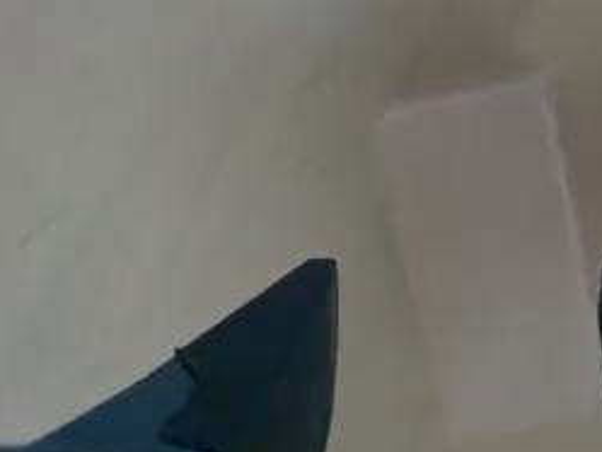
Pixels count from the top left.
Give me the range from the camera to the pale wood block @ 484,264. Answer in cm.
Approx. 14.4 cm.
Farther one, pixel 412,433 or pixel 537,18?
Pixel 412,433.
I'd like the distance from the camera to pixel 73,85. Answer in cm.
Approx. 16.3 cm.
How far does the pale wood block @ 484,264 sit from pixel 537,18 in cm?
Approx. 5.0 cm.
